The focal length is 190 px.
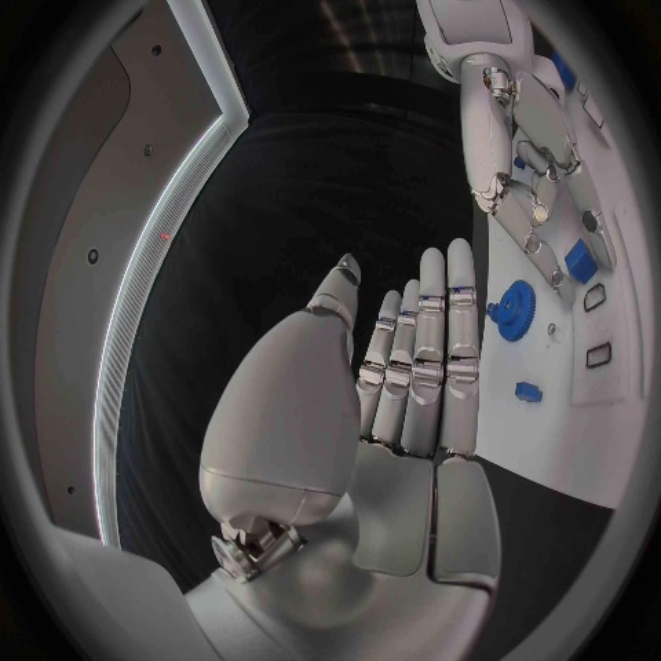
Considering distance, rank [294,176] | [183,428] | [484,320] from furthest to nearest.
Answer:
1. [294,176]
2. [183,428]
3. [484,320]

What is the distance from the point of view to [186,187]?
85.3cm

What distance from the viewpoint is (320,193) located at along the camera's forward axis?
2.295ft

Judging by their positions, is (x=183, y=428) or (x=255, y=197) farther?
(x=255, y=197)

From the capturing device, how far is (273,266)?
2.171 ft

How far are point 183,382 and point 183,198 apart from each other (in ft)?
3.15

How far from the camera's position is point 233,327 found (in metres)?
0.64

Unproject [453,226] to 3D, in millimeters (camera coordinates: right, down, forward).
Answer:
(455, -320, 582)

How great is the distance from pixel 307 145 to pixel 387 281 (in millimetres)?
748

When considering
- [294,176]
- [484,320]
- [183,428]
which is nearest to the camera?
[484,320]

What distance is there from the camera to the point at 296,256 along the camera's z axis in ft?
2.15

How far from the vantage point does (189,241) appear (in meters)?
0.81

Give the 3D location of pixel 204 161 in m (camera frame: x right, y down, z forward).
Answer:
(-0.881, -0.924, 0.883)

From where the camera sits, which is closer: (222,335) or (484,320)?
(484,320)

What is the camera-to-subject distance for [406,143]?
693mm

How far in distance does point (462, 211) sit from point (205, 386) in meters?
1.15

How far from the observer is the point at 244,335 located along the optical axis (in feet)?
2.04

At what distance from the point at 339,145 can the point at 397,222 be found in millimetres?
480

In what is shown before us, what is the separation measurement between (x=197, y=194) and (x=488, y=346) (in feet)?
5.01

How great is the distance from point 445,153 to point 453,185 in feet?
0.64

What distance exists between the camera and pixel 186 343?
656mm

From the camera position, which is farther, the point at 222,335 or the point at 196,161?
the point at 196,161

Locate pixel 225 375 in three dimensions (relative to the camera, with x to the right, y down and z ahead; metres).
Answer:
(-0.391, 0.126, 0.598)
